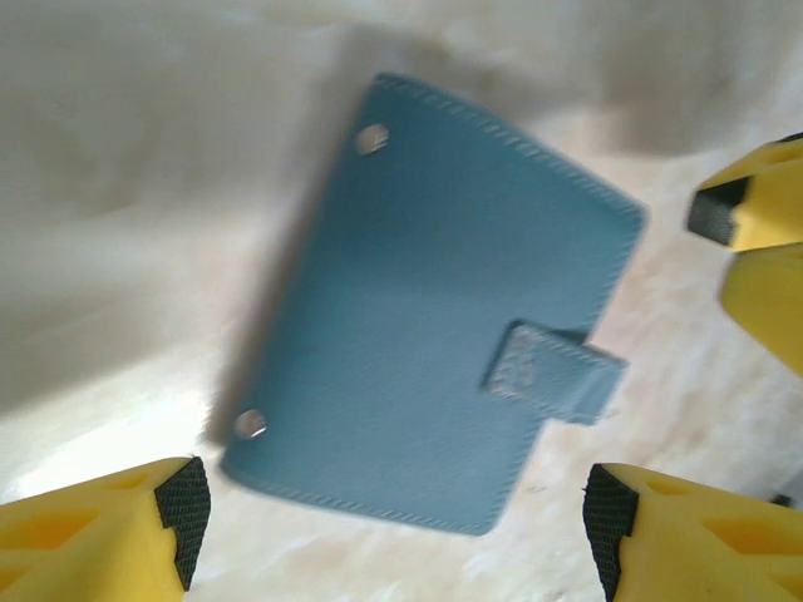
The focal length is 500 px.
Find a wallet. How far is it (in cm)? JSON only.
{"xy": [464, 257], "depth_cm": 12.0}
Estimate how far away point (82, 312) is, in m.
0.103
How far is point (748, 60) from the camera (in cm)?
21.0
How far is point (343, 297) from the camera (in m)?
0.116
